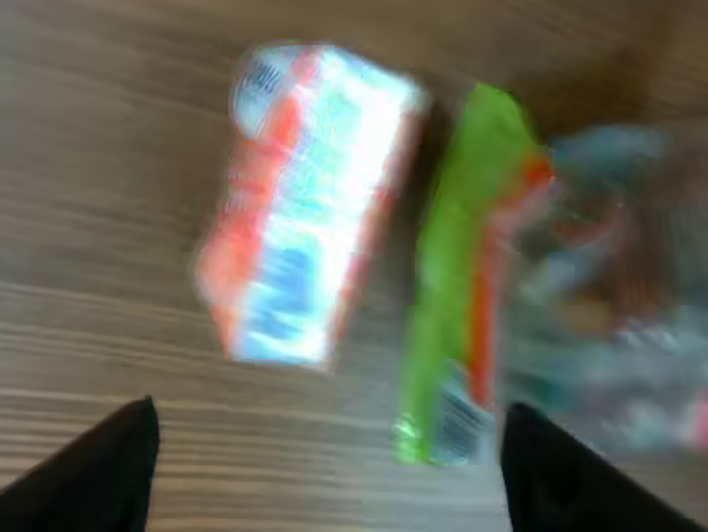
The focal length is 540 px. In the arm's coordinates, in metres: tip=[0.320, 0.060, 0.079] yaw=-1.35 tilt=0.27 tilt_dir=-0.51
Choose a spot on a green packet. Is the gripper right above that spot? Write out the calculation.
Green packet: at (465, 245)
Where the gripper would land: (282, 273)
Gap right in the image ≈ 0.056 m
Gap up in the image ≈ 0.012 m
Image right, in the arm's axes = (cos(yaw), sin(yaw)) = (cos(-1.35), sin(-1.35)) = (0.219, -0.976)
Image up, in the arm's axes = (-sin(yaw), cos(yaw)) = (0.976, 0.219)
Move = gap right × image right + gap up × image up = 0.056 × (0.219, -0.976) + 0.012 × (0.976, 0.219) = (0.024, -0.052) m
New position = tip + move = (0.320, 0.060) + (0.024, -0.052) = (0.344, 0.008) m
Length of the move = √(0.024² + (-0.052)²) = 0.057 m
Lined up (within 0.02 m)? 0.057 ≥ 0.02, so no
